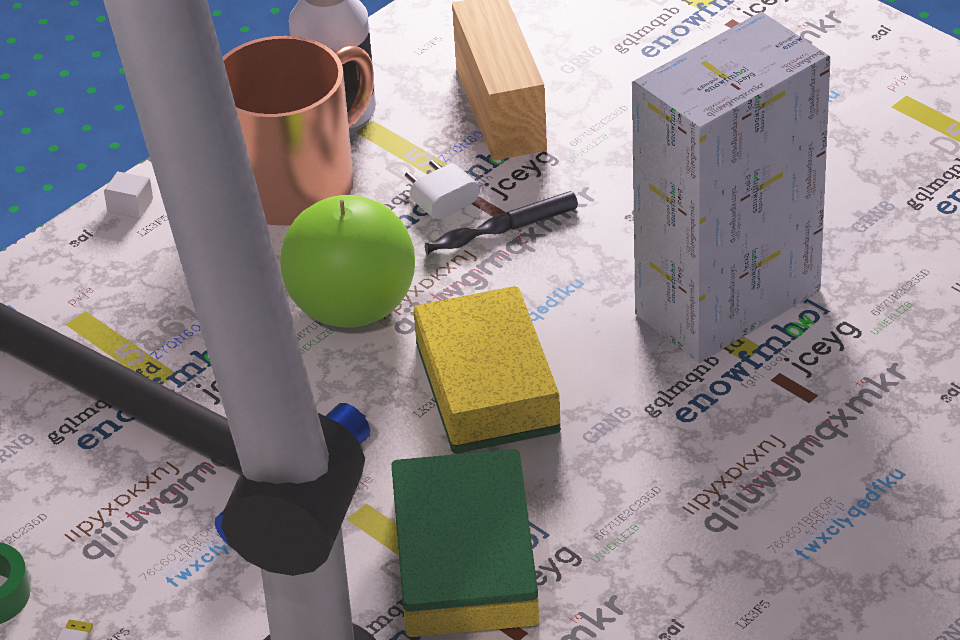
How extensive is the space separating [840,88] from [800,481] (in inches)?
14.56

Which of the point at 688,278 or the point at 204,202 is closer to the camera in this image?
the point at 204,202

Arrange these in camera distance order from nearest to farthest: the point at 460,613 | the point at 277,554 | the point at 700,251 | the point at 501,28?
1. the point at 277,554
2. the point at 460,613
3. the point at 700,251
4. the point at 501,28

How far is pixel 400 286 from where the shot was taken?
1.780m

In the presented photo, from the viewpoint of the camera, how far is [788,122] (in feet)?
5.583

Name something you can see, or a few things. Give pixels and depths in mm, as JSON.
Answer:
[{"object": "block", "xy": [499, 77], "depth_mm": 1900}]

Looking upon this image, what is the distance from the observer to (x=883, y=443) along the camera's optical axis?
1.715m

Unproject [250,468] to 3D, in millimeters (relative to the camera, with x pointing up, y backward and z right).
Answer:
(-73, -1442, -113)

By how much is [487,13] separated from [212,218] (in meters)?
0.650

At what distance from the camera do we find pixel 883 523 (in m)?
1.668

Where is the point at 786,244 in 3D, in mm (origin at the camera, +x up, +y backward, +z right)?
(45, -1766, 184)

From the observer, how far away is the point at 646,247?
1.758 m

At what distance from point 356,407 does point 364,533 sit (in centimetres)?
10.4

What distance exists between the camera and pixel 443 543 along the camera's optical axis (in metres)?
1.634

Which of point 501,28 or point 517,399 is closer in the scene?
point 517,399

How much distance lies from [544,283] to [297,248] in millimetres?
164

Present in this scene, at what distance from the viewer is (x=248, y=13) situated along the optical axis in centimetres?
360.0

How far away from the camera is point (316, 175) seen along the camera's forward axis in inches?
73.47
